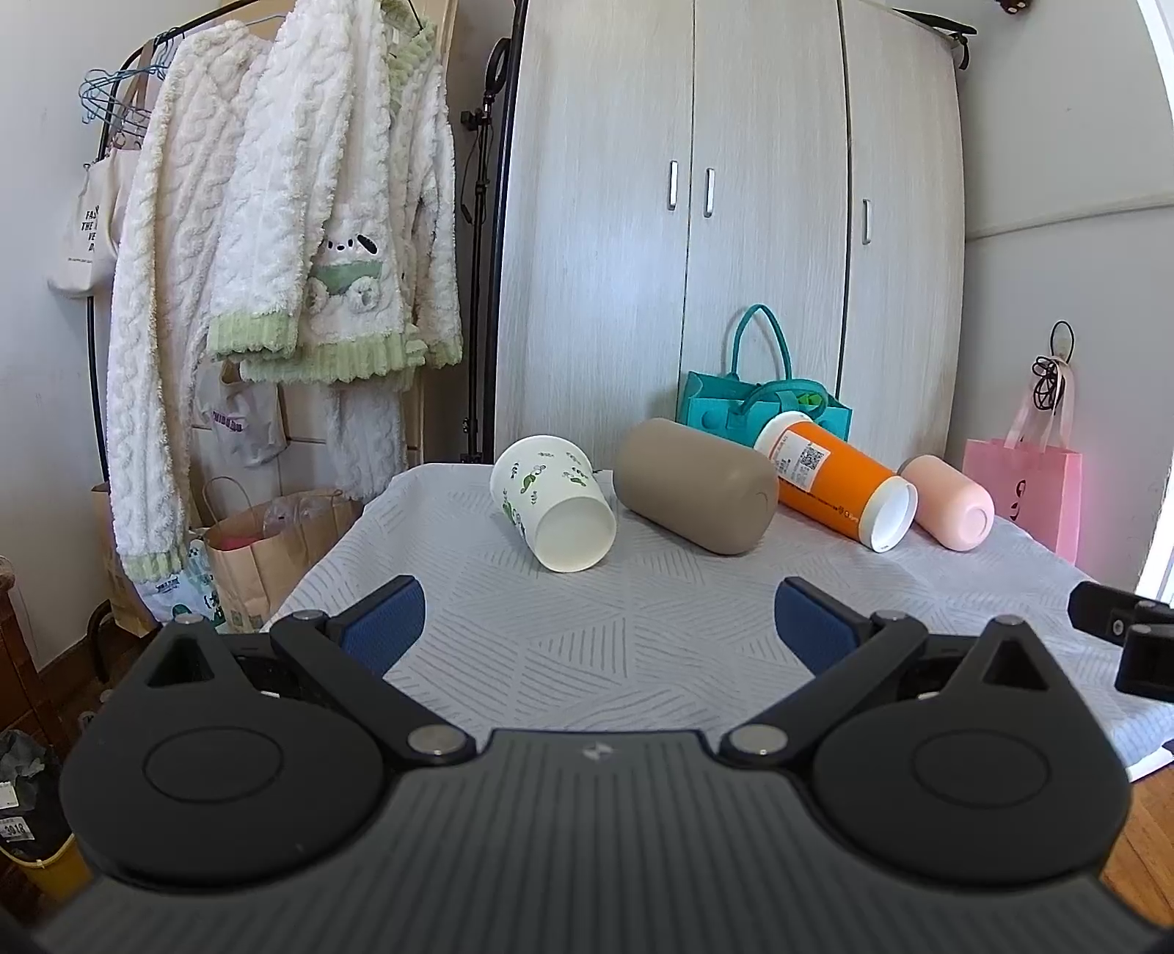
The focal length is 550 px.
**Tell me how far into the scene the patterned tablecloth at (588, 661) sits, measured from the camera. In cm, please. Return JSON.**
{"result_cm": 23.8}

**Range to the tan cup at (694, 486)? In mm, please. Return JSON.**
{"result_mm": 355}

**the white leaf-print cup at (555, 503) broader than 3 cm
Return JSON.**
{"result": true}

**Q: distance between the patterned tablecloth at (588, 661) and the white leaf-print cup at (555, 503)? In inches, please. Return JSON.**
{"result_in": 3.9}

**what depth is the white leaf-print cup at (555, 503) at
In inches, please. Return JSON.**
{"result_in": 12.2}

